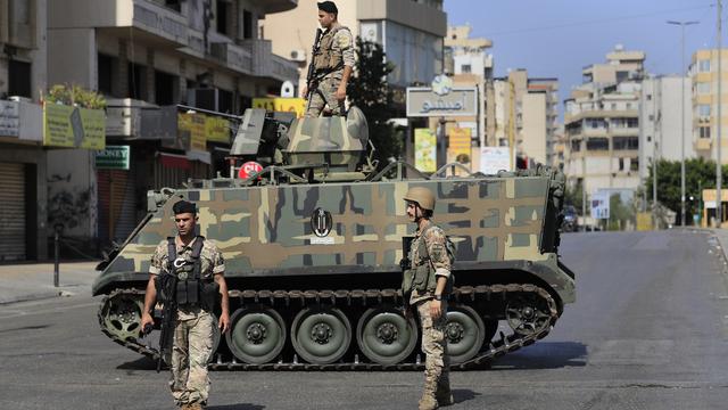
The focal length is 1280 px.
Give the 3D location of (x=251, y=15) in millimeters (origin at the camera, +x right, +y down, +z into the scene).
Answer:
(-4646, -7853, 52938)

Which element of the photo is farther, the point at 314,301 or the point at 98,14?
the point at 98,14

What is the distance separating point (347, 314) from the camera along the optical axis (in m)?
14.2

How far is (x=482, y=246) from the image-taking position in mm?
13828

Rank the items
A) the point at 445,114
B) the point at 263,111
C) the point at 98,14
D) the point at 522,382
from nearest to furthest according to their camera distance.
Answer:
the point at 522,382 → the point at 263,111 → the point at 98,14 → the point at 445,114

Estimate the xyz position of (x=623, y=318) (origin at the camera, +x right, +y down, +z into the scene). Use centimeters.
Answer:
(400, 174, 1967)

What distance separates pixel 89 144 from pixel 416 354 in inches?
920

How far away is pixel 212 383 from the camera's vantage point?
13.0m

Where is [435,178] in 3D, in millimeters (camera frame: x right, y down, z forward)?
(799, -300, 14344)

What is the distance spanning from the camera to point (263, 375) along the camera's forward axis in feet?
45.0

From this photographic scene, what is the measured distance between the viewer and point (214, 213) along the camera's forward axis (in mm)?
14234

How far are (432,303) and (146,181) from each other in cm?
3240

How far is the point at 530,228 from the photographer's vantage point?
45.3 feet

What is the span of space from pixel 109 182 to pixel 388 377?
93.9 ft

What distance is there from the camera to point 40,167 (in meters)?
36.9

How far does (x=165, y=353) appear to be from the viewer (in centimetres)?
1020

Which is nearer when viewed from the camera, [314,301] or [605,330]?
[314,301]

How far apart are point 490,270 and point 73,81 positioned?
88.7 feet

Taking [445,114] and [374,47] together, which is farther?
[445,114]

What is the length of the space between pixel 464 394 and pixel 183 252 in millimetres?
3248

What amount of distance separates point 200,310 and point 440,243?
217 centimetres

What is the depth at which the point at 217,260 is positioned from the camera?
33.5ft

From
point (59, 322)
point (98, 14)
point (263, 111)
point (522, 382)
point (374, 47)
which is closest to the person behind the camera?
point (522, 382)
